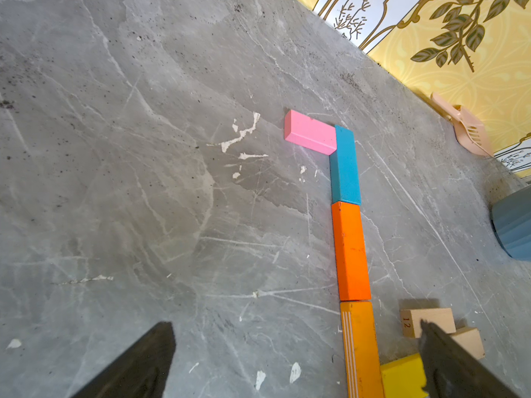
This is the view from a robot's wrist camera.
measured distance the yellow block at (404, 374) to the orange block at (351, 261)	10.6cm
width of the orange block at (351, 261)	3.1cm
